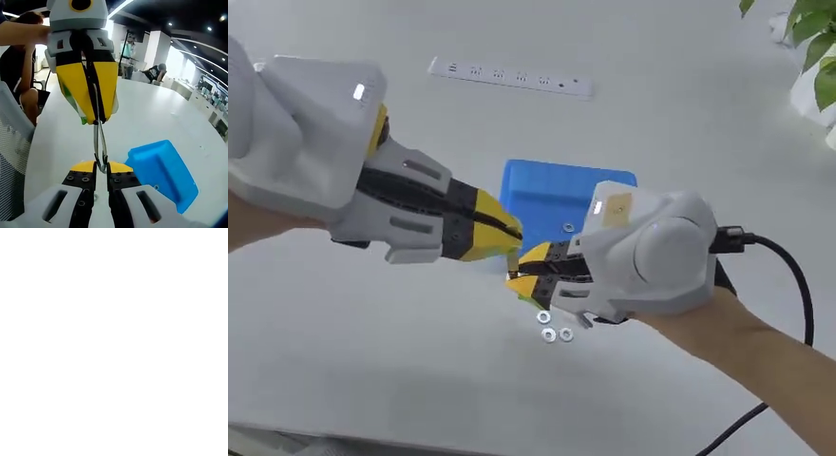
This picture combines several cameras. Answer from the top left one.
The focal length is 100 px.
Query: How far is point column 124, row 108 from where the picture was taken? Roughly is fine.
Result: Somewhere near 388 mm.
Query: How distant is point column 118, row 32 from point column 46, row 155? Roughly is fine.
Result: ~4262 mm
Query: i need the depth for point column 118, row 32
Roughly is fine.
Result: 2930 mm, roughly.
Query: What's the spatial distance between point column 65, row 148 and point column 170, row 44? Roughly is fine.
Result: Roughly 5214 mm in a straight line.
